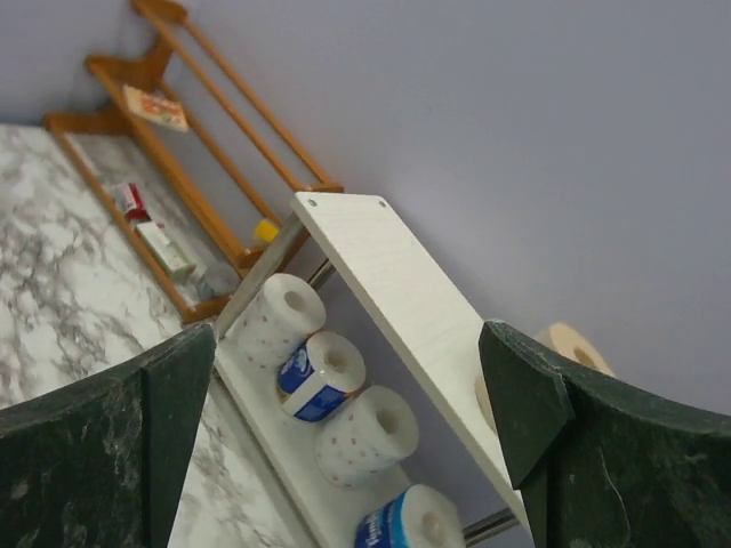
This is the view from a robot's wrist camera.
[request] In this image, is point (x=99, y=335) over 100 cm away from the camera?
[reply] No.
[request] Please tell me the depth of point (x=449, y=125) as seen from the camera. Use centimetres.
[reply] 63.9 cm.
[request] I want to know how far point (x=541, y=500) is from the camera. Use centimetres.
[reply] 10.1 cm.
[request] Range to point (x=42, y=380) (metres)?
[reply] 0.563 m.
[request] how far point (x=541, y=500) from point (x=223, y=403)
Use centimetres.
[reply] 66.4 cm.
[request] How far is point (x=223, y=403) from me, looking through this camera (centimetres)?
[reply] 69.3 cm.
